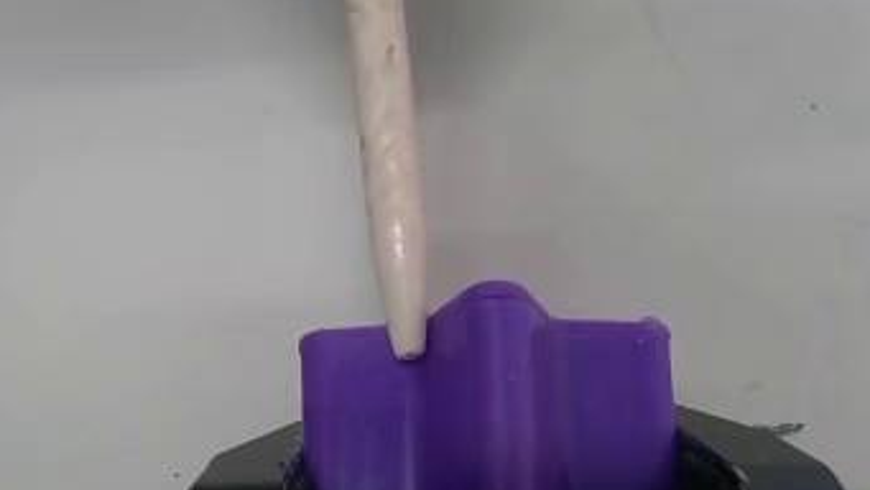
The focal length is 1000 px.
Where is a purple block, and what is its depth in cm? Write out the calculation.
Position in the image: (496, 470)
Edge pixels: (310, 476), (677, 465)
Size in pixels = √((677 - 310)² + (476 - 465)²) = 367 px
Physical size ≈ 3.0 cm
Depth = focal length · physical size / size in pixels = 1000 · 3.0 / 367 = 8.2 cm
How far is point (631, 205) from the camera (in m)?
0.112
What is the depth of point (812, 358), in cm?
10.5
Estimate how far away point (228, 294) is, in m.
0.111
